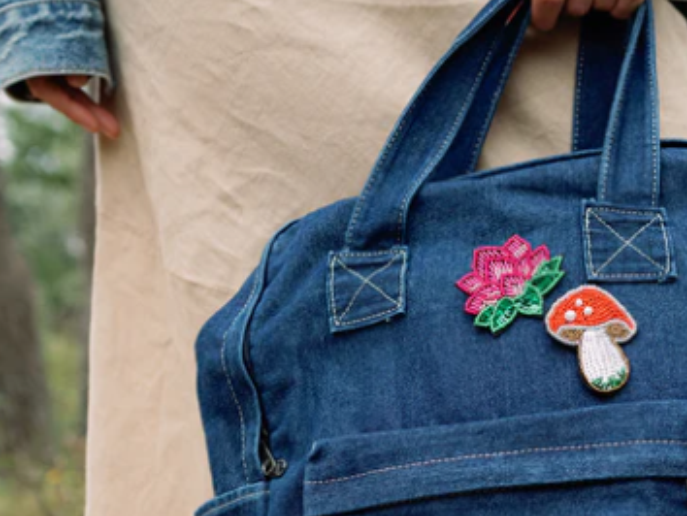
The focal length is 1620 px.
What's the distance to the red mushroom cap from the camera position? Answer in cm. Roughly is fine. 93
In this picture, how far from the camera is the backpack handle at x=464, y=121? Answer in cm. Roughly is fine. 104
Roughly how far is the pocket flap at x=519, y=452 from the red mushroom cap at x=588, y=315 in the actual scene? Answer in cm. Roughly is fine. 9
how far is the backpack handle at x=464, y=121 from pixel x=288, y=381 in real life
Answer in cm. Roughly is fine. 21
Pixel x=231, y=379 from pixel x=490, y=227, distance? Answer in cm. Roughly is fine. 18
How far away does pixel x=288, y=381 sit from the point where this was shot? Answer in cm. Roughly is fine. 97
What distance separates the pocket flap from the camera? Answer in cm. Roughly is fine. 90
